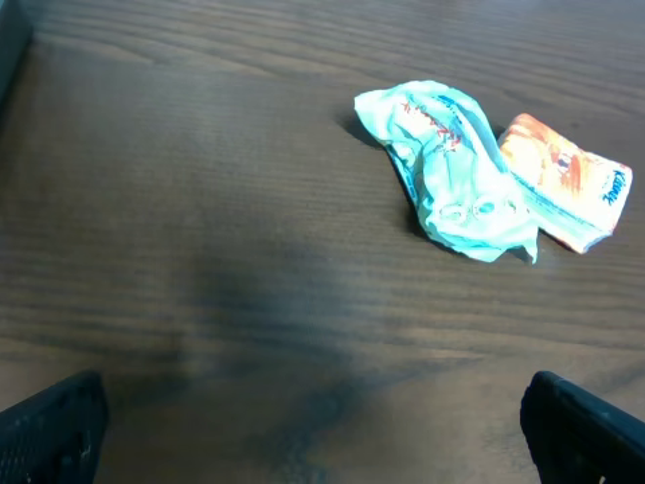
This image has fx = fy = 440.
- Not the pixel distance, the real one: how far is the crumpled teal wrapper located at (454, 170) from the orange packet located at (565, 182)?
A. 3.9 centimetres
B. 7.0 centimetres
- B.
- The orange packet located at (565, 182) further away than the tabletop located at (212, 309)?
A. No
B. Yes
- B.
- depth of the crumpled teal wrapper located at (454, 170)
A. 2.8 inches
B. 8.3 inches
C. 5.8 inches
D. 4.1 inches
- B.
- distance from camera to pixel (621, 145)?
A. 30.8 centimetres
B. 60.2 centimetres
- A.
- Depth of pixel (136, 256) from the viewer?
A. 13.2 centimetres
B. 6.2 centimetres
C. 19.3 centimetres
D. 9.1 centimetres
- C.
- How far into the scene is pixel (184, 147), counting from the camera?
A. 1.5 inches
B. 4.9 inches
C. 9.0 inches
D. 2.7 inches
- C.
